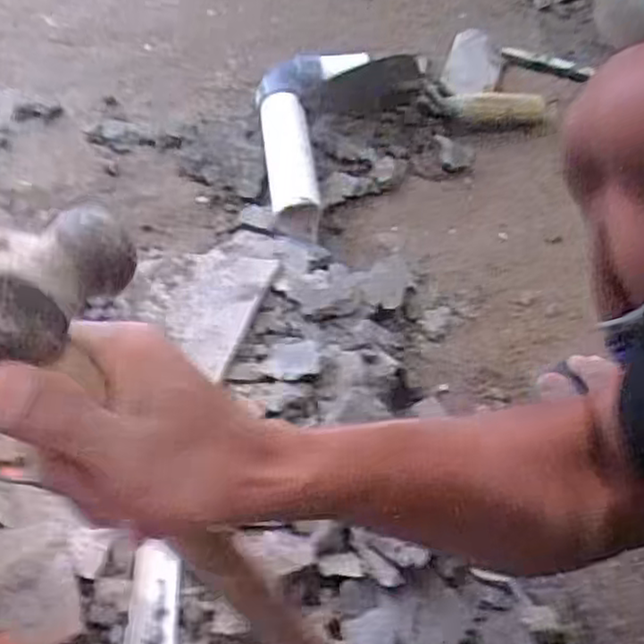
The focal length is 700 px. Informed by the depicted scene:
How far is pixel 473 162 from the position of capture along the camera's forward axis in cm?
79.3

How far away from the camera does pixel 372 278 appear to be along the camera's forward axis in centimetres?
67.7

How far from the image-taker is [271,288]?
651 mm

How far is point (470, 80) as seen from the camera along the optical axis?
822 mm

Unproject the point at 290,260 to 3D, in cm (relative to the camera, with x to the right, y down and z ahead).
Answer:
(-3.0, -5.9, 67.1)

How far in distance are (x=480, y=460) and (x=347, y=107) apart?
1.719ft

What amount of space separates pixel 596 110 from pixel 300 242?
36.4 cm

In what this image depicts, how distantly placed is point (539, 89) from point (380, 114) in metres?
0.21

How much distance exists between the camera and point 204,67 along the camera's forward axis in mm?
834

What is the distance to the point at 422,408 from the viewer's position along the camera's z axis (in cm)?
63.8

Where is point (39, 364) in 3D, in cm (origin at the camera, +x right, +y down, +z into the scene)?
(-9.5, 1.4, 23.8)

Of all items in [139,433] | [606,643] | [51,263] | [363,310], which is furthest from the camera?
[363,310]

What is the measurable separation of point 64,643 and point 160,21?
715 millimetres

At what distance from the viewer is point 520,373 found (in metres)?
0.67

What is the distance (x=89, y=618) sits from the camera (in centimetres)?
51.7

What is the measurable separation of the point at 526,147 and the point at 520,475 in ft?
1.83

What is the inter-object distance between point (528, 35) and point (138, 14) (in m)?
0.50

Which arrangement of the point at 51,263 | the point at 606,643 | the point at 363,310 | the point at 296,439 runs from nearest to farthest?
the point at 51,263 < the point at 296,439 < the point at 606,643 < the point at 363,310

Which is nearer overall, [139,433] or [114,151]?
[139,433]

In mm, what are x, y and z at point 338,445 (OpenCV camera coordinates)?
(8, 54, 308)

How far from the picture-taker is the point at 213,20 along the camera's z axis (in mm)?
876

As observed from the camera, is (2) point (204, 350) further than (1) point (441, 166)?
No

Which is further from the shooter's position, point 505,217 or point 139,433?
point 505,217
